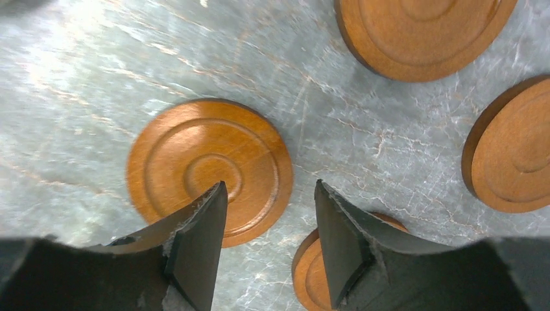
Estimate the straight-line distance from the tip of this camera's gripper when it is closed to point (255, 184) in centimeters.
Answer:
4.5

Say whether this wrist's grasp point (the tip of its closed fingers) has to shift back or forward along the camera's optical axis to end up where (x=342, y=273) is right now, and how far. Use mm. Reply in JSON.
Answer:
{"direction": "back", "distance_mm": 55}

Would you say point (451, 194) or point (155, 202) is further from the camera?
point (451, 194)

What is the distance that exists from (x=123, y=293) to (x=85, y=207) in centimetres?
17.5

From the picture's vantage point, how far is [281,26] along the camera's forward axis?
0.166 meters

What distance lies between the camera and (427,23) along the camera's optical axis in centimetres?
16.6

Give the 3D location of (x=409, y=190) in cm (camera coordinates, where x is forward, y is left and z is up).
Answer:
(22.0, -10.7, -2.7)

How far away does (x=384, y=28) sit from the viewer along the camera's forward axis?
0.163 m

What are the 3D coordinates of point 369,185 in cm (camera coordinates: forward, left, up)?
(21.5, -7.3, -2.2)

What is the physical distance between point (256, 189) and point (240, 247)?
5.9 centimetres

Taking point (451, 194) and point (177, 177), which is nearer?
point (177, 177)

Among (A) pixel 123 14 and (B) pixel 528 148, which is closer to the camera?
(A) pixel 123 14

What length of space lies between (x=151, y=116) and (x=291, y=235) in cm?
13.6

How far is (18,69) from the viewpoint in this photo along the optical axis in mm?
159

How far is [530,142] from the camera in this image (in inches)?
8.17

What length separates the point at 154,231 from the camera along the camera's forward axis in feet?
0.270

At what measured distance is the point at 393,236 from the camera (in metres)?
0.077

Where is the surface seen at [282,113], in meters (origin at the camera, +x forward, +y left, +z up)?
(0.186, -0.006, 0.029)

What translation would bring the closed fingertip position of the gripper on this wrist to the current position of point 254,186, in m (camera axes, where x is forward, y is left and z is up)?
(0.044, 0.012, -0.004)

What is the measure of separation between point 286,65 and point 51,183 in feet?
0.572

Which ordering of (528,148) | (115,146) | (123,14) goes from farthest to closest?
(528,148) > (115,146) > (123,14)

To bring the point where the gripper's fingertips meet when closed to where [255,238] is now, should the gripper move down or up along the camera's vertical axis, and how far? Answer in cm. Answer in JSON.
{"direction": "down", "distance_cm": 4.8}

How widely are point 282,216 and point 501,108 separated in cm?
17.2

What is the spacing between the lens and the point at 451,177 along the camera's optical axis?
0.722ft

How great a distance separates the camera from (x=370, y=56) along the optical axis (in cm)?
16.6

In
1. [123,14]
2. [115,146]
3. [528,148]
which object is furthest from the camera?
[528,148]

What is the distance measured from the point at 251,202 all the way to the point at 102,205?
10.5 cm
